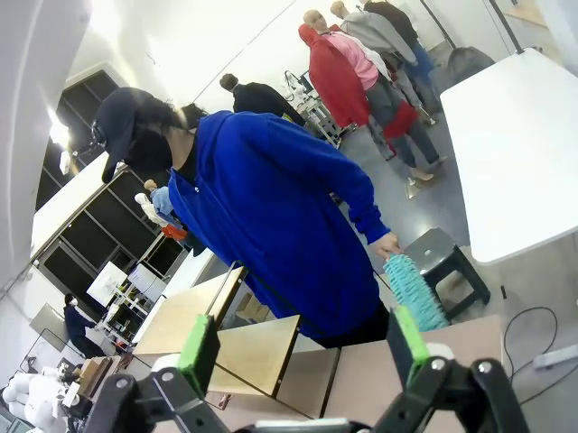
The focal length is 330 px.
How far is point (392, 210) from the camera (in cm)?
260.4
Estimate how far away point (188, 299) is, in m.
0.729
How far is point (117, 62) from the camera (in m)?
4.930
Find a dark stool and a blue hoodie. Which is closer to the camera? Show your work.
Dark stool: pixel (436, 256), depth ≈ 134.6 cm
Blue hoodie: pixel (259, 207), depth ≈ 77.4 cm
Depths: 77.4 < 134.6
Closer: blue hoodie
